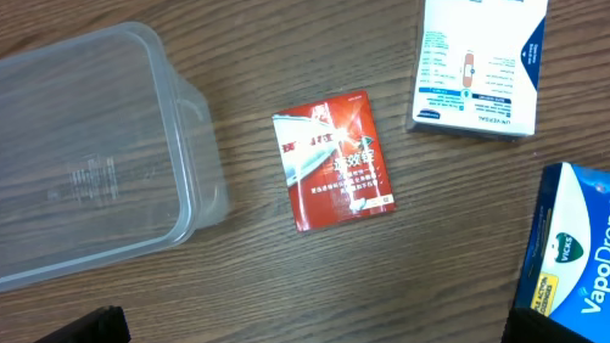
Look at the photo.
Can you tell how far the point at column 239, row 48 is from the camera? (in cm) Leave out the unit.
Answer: 32.5
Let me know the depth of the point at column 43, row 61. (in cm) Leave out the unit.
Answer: 24.1
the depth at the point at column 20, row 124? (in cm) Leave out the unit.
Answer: 34.7
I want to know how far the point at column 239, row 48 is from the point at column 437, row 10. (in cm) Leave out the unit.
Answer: 15.4
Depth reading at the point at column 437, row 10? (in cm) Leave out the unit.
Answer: 26.7
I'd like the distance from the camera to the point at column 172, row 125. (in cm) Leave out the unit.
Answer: 22.6
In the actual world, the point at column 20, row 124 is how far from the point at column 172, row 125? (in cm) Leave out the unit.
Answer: 21.3
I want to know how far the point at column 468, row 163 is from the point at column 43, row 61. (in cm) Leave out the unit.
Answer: 29.1
